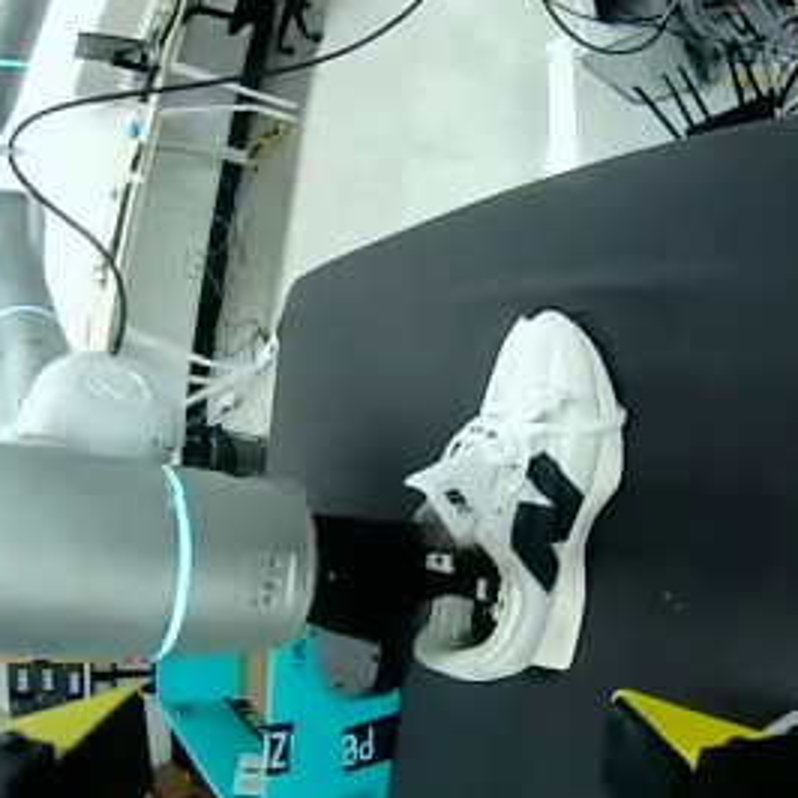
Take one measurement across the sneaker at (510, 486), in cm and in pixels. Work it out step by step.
True size ≈ 28.1 cm
Edge pixels: (462, 676), (556, 313)
Apparent size = √((556 − 462)² + (676 − 313)²) = 375 px
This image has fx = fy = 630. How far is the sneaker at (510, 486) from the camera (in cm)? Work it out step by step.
Depth = focal length × true size ÷ apparent size = 630 × 28.1 ÷ 375 = 47.2 cm
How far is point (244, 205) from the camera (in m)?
3.32
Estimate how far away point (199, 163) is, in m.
3.33
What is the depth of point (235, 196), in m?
3.46
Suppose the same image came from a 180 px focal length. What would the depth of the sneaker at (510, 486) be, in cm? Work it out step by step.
Depth = focal length × true size ÷ apparent size = 180 × 28.1 ÷ 375 = 13.5 cm
